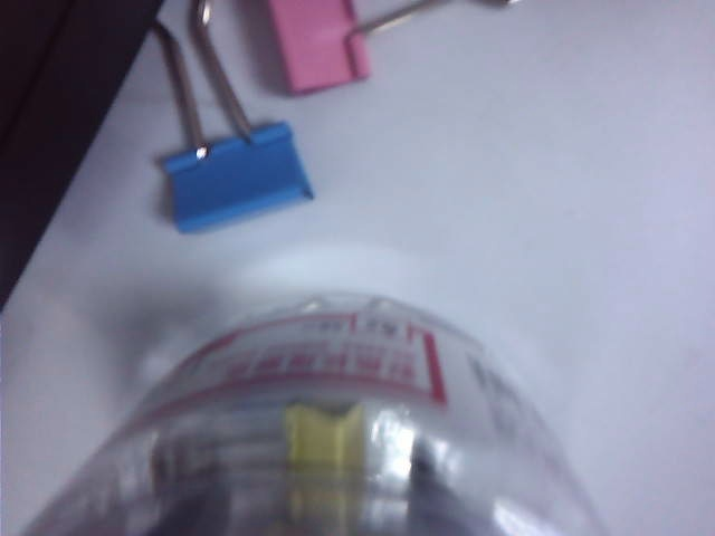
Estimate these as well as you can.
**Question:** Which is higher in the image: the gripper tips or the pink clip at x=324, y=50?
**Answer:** the pink clip at x=324, y=50

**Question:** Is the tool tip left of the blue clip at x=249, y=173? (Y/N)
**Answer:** N

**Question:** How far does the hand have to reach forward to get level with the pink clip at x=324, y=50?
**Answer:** 0.029m

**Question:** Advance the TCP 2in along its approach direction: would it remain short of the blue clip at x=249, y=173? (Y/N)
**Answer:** N

